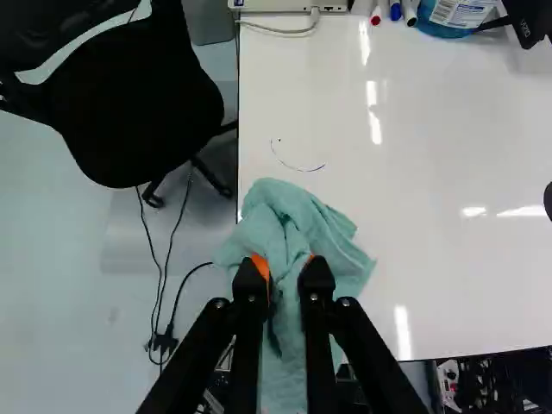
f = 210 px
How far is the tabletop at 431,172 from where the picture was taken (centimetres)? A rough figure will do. The camera is separated from the tabletop at 431,172 by 30 cm.
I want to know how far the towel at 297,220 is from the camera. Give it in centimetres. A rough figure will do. The distance between the lens and the towel at 297,220 is 15 cm.
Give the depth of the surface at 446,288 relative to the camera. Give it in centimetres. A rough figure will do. The depth of the surface at 446,288 is 27 cm.
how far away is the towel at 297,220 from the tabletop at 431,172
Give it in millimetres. Measured point to point, the tabletop at 431,172 and the towel at 297,220 are 268 mm apart.
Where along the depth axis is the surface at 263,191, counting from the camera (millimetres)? The z-distance from the camera to the surface at 263,191 is 154 mm.
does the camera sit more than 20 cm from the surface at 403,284 Yes
